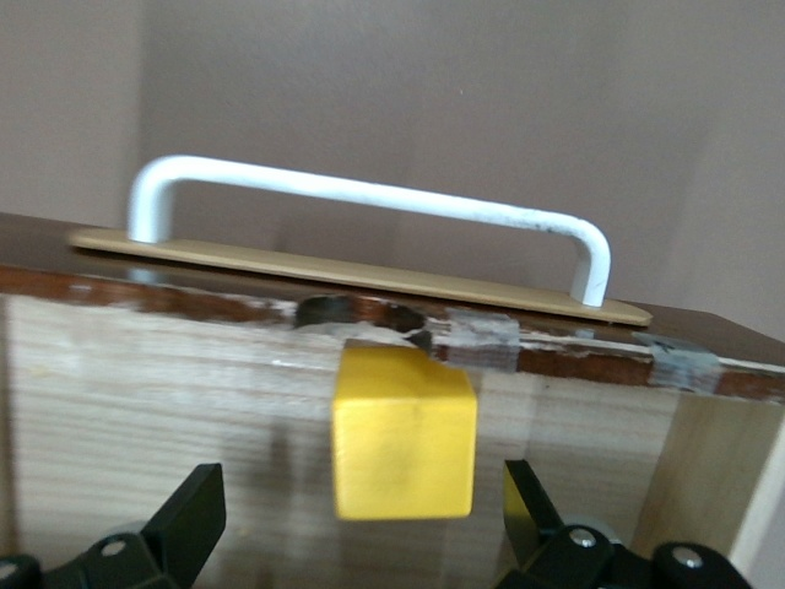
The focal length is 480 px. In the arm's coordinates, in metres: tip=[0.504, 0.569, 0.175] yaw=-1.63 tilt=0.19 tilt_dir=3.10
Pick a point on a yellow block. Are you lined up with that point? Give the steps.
Yellow block: at (401, 432)
Where the gripper would land: (364, 469)
Error right in the picture ≈ 0.013 m
Error up in the picture ≈ 0.019 m
Picture right, in the arm's axes = (cos(yaw), sin(yaw)) = (cos(-1.63), sin(-1.63)) = (-0.059, -0.998)
Picture up, in the arm's axes = (-sin(yaw), cos(yaw)) = (0.998, -0.059)
Move = error right · picture right + error up · picture up = 0.013 · (-0.059, -0.998) + 0.019 · (0.998, -0.059) = (0.018, -0.014) m
Goal = tip + move = (0.504, 0.569) + (0.018, -0.014) = (0.522, 0.555) m
Length of the move = √(0.018² + (-0.014)²) = 0.023 m
Lined up (within 0.02 m)? 0.023 ≥ 0.02, so no
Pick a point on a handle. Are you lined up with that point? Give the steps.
Handle: at (368, 195)
Where the gripper would land: (364, 469)
Error right in the picture ≈ 0.004 m
Error up in the picture ≈ 0.090 m
Picture right, in the arm's axes = (cos(yaw), sin(yaw)) = (cos(-1.63), sin(-1.63)) = (-0.059, -0.998)
Picture up, in the arm's axes = (-sin(yaw), cos(yaw)) = (0.998, -0.059)
Move = error right · picture right + error up · picture up = 0.004 · (-0.059, -0.998) + 0.090 · (0.998, -0.059) = (0.090, -0.009) m
Goal = tip + move = (0.504, 0.569) + (0.090, -0.009) = (0.594, 0.560) m
Length of the move = √(0.090² + (-0.009)²) = 0.090 m
Lined up (within 0.02 m)? 0.090 ≥ 0.02, so no
